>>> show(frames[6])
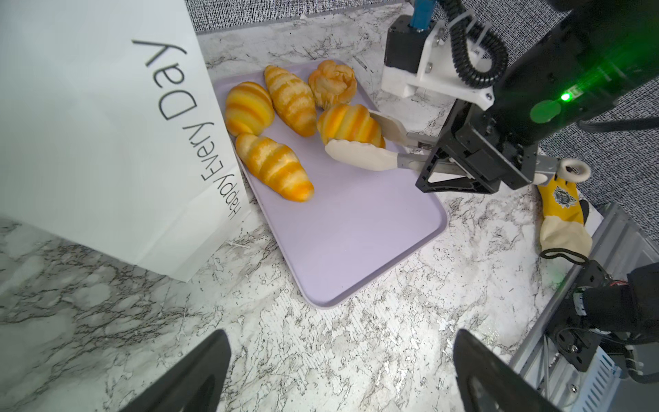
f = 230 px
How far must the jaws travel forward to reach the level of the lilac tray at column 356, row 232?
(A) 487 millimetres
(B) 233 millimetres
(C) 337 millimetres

B

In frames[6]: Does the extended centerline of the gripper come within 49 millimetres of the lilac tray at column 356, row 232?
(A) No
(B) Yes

A

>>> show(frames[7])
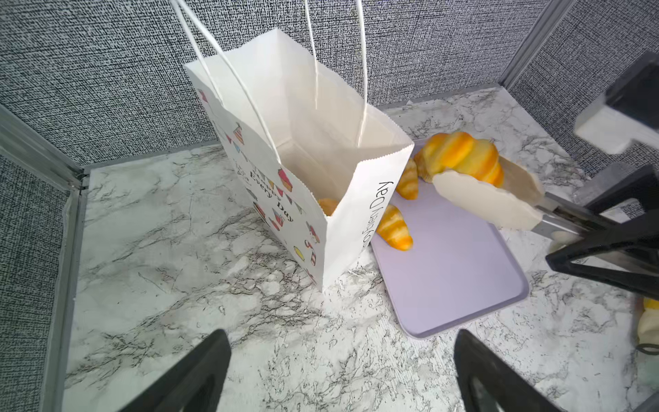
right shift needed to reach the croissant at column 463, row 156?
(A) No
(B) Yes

B

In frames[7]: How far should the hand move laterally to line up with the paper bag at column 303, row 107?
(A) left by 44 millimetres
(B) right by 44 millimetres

A

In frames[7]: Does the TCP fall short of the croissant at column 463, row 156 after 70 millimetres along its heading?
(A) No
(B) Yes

B

